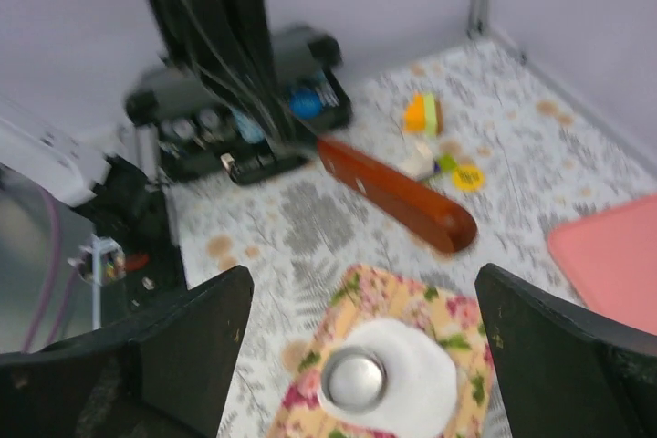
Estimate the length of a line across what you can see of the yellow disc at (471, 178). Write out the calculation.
True size ≈ 4.9 cm
Edges: (453, 178), (484, 178)
Size in the image = 484 - 453 = 31 px
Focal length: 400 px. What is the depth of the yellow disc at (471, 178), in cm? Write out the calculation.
Distance = focal length · true size / size in the image = 400 · 4.9 / 31 = 63.2 cm
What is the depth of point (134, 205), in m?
0.515
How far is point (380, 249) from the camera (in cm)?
56.8
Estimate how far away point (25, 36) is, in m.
0.615
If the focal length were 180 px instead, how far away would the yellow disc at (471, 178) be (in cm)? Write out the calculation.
Distance = focal length · true size / size in the image = 180 · 4.9 / 31 = 28.5 cm
